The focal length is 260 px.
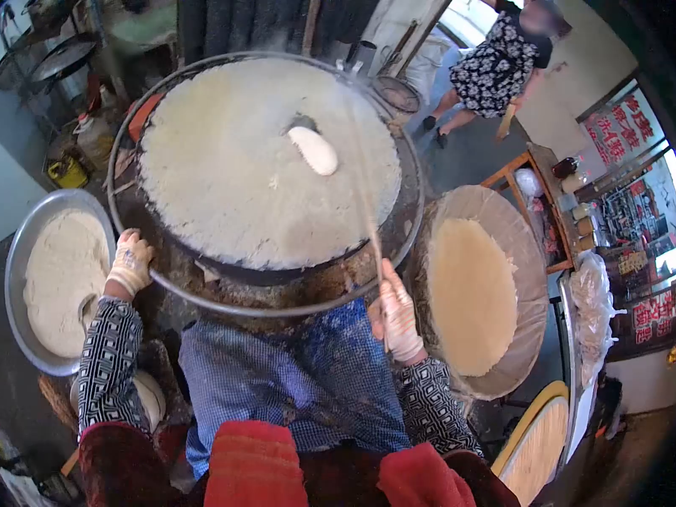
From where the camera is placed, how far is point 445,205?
2.477 ft

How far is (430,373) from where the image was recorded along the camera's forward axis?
14.89 inches

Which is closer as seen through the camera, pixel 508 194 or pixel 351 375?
pixel 351 375

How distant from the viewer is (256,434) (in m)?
0.237

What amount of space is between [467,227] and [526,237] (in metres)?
0.362

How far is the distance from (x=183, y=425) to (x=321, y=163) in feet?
2.840

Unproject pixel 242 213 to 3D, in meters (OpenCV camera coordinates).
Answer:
(-0.177, -0.075, 0.456)

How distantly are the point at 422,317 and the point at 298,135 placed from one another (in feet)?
1.838

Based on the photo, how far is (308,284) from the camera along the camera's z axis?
38.35 inches

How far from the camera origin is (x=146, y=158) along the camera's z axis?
41.0 cm

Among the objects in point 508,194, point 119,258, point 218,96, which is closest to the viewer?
point 119,258

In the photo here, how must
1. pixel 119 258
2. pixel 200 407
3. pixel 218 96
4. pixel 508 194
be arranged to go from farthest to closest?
pixel 508 194, pixel 218 96, pixel 200 407, pixel 119 258

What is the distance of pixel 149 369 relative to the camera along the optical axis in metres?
0.581

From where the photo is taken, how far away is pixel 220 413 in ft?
1.294

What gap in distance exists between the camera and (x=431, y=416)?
1.140 feet

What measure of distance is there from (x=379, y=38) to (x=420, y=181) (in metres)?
0.975

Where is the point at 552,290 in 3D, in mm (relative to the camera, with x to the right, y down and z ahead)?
(1031, 176, 910)

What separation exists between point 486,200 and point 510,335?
1.881ft

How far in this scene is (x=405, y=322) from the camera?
0.400 m

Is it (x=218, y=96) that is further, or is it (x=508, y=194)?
(x=508, y=194)

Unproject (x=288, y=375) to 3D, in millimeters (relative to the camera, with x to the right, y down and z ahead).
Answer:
(-103, 269, 518)

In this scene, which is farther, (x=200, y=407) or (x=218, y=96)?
(x=218, y=96)

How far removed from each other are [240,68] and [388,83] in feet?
2.575
